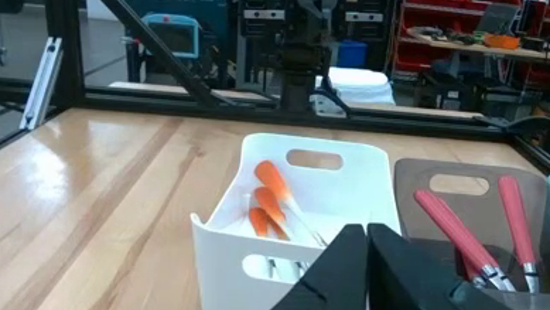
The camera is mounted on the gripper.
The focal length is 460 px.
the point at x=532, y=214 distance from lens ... 39.0 centimeters
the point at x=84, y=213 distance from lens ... 45.3 centimeters
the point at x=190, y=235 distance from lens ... 42.9 centimeters
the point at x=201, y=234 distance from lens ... 28.5 centimeters
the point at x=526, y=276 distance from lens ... 33.7 centimeters
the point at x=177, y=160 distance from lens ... 58.4 centimeters
